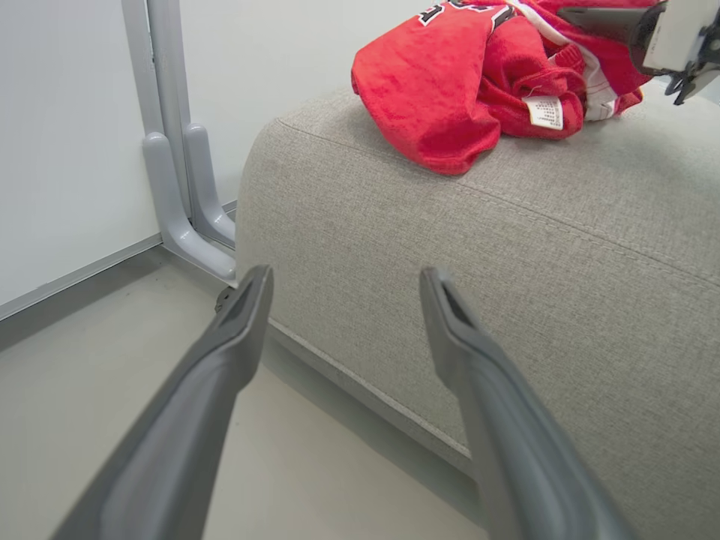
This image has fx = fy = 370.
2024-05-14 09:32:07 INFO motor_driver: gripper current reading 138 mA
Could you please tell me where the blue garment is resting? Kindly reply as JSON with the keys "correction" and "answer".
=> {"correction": "The garment is red, not blue.", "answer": "It is resting on top of the grey upholstered seat."}
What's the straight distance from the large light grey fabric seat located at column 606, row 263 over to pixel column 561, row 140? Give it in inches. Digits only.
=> 4.4
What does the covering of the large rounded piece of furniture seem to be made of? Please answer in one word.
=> Fabric
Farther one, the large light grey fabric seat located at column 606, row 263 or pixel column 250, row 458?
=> pixel column 250, row 458
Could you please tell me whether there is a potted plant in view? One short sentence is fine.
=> No, there is no potted plant in view.
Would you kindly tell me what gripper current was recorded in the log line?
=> It was 138 mA.
